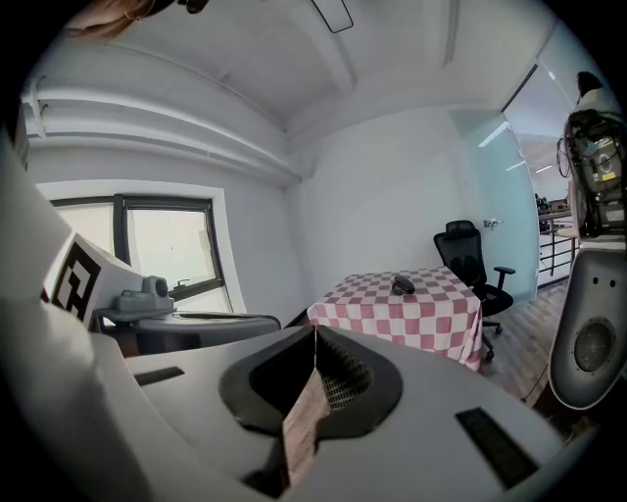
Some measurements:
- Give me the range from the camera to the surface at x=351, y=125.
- 1.57 m
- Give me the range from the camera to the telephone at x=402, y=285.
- 0.71 m
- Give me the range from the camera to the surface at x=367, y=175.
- 1.59 m
